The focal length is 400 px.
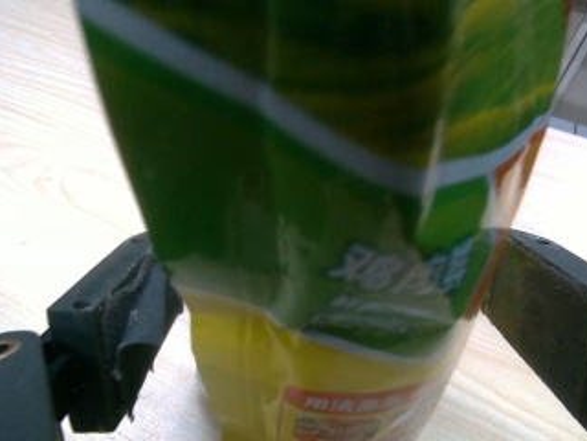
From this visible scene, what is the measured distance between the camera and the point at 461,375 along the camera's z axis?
0.17 m

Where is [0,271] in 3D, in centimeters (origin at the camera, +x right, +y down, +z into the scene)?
(-13.4, 2.3, 18.2)

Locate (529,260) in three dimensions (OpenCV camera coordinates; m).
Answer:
(0.049, 0.008, 0.082)

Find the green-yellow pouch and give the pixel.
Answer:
(320,184)

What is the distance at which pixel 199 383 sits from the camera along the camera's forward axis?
153mm

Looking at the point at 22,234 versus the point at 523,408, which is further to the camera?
the point at 22,234

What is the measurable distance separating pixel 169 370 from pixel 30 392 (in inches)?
4.35

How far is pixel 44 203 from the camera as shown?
220 mm

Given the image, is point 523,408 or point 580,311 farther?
point 523,408

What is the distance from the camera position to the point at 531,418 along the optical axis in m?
0.16

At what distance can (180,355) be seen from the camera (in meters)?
0.16

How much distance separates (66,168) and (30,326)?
0.12 meters

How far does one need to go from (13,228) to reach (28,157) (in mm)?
69

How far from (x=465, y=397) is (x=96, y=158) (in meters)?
0.25

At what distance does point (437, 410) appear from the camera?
0.15m

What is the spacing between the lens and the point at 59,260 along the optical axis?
0.627 feet

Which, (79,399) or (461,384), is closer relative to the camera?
(79,399)

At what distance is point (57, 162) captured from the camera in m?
0.25
